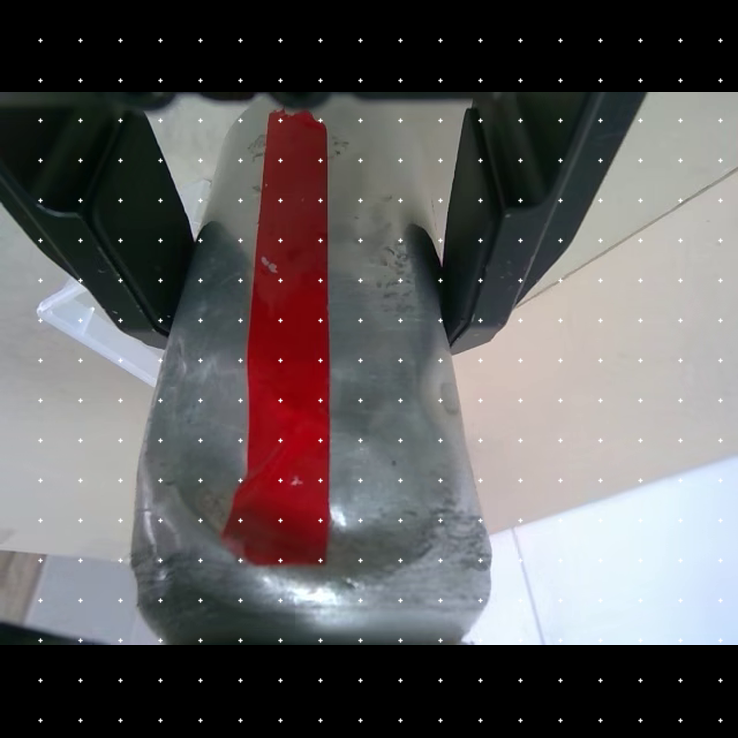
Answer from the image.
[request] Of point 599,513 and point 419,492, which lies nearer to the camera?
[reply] point 419,492
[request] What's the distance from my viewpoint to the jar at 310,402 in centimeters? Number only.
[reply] 6.1
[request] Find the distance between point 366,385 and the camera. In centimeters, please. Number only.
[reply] 6.3
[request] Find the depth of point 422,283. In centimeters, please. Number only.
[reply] 7.7
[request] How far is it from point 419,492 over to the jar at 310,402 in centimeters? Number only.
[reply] 1.9
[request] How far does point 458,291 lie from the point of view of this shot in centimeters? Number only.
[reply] 7.9
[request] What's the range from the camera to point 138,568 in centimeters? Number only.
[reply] 6.1
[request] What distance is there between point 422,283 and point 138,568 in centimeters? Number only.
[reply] 6.0
